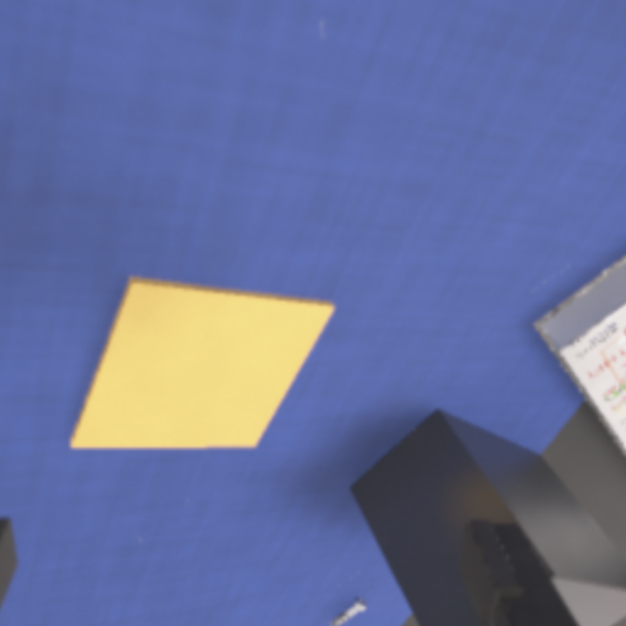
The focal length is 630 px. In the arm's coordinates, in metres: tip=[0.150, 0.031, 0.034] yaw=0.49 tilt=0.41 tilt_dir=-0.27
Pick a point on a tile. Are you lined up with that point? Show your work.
Tile: at (196, 365)
Spot straight below the gripper: (172, 337)
Error right in the image ≈ 0.007 m
Error up in the image ≈ -0.013 m
Image right, in the arm's axes = (cos(yaw), sin(yaw)) = (cos(0.49), sin(0.49)) = (0.882, 0.471)
Image up, in the arm's axes = (-sin(yaw), cos(yaw)) = (-0.471, 0.882)
Move = error right × image right + error up × image up = 0.007 × (0.882, 0.471) + (-0.013) × (-0.471, 0.882) = (0.012, -0.008) m
New position = tip + move = (0.150, 0.031) + (0.012, -0.008) = (0.162, 0.023) m
Distance to move = √(0.012² + (-0.008)²) = 0.014 m
Lined up (within 0.02 m)? 0.014 < 0.02, so yes
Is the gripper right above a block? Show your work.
Block: at (500, 487)
Spot straight below the gripper: (172, 337)
Error right in the image ≈ 0.100 m
Error up in the image ≈ -0.072 m
Image right, in the arm's axes = (cos(yaw), sin(yaw)) = (cos(0.49), sin(0.49)) = (0.882, 0.471)
Image up, in the arm's axes = (-sin(yaw), cos(yaw)) = (-0.471, 0.882)
Move = error right × image right + error up × image up = 0.100 × (0.882, 0.471) + (-0.072) × (-0.471, 0.882) = (0.122, -0.016) m
New position = tip + move = (0.150, 0.031) + (0.122, -0.016) = (0.272, 0.015) m
Distance to move = √(0.122² + (-0.016)²) = 0.123 m
Lined up (within 0.02 m)? 0.123 ≥ 0.02, so no
